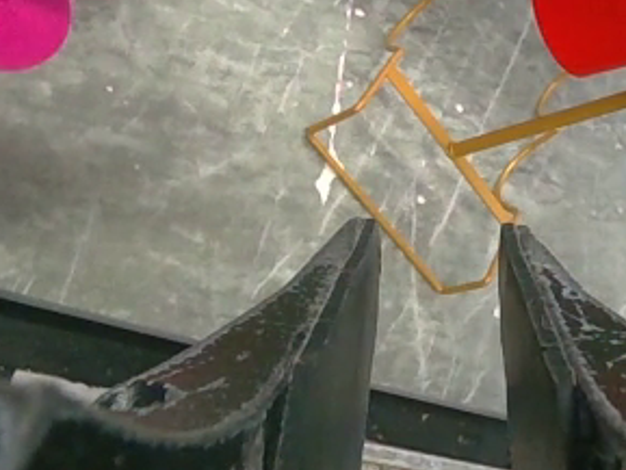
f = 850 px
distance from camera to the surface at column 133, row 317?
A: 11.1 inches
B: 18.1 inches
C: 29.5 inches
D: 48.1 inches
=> B
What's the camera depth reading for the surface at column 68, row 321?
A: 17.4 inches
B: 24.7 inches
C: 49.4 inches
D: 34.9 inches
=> A
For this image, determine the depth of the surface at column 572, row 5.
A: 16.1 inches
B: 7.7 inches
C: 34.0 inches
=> A
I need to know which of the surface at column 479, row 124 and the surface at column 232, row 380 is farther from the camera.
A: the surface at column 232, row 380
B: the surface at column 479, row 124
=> B
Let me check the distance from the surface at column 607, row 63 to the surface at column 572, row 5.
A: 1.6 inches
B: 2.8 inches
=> A
